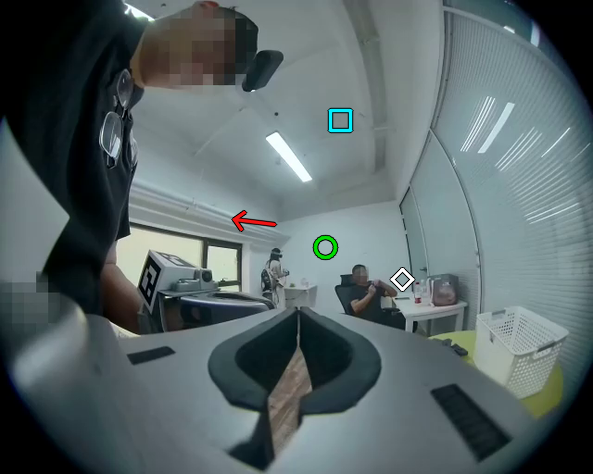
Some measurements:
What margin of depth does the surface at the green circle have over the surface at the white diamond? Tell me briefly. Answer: My estimate is 2.9 feet.
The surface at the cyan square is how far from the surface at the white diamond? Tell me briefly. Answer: About 10.2 feet, straight-line.
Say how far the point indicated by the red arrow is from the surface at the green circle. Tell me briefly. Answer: They're about 6.7 feet apart.
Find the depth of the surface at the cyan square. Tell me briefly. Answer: About 6.1 feet from the camera.
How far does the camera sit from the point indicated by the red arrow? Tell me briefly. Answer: 7.2 feet from the camera.
